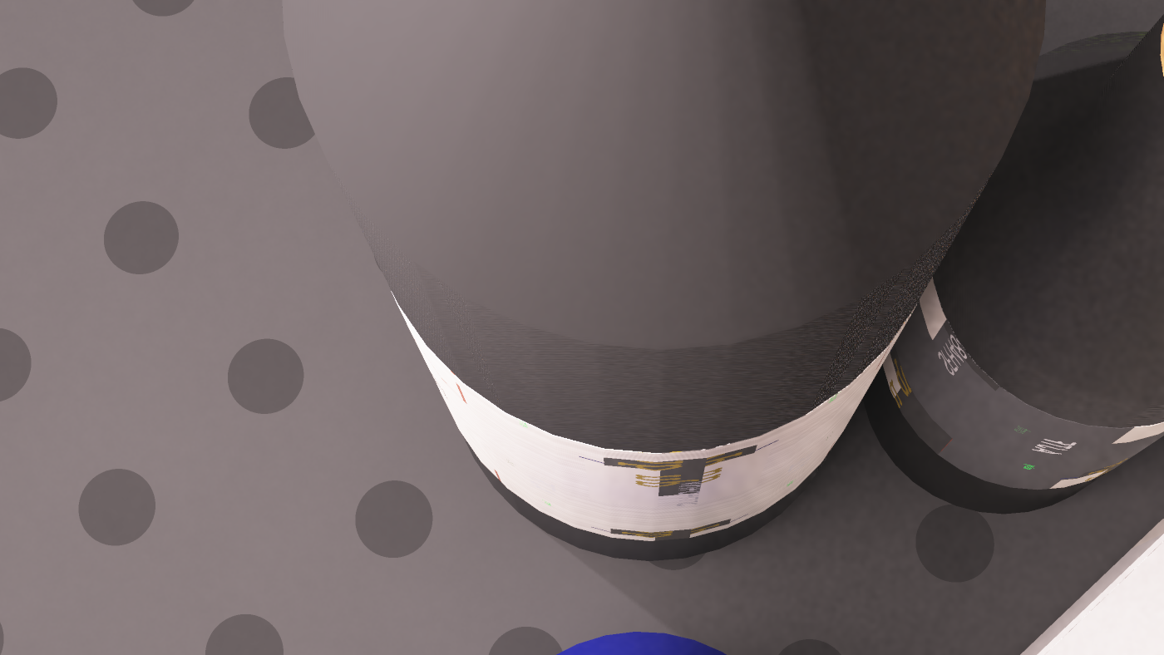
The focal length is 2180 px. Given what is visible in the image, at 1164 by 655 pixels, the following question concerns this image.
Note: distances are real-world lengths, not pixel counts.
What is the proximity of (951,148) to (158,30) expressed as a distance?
0.298m

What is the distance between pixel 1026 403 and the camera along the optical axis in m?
0.358

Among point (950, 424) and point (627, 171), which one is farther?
point (950, 424)

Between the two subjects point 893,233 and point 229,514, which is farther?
point 229,514

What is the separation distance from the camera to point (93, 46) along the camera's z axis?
0.496 metres

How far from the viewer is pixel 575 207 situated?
0.742ft

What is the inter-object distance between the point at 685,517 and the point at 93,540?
0.482 feet

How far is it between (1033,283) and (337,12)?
0.430 feet

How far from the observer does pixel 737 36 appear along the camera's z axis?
20.7 cm

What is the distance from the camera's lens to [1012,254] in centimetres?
32.5

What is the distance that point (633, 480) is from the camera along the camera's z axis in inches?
13.68

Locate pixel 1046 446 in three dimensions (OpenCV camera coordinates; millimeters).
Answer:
(81, 21, 382)

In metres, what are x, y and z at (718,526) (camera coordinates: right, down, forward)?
(0.027, 0.039, 0.423)

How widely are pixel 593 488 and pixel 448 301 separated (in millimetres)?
114

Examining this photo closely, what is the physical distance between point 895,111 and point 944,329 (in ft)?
0.475

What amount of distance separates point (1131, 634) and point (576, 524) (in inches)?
4.42

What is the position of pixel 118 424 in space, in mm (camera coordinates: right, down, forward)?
(-102, 21, 478)

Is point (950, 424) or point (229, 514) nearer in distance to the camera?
point (950, 424)

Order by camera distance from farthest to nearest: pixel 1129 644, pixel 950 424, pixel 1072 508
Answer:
pixel 1072 508 → pixel 1129 644 → pixel 950 424

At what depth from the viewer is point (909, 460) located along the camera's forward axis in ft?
1.502

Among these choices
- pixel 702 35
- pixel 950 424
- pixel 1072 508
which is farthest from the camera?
pixel 1072 508

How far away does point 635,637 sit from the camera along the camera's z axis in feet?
1.197

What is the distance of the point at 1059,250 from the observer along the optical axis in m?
0.315
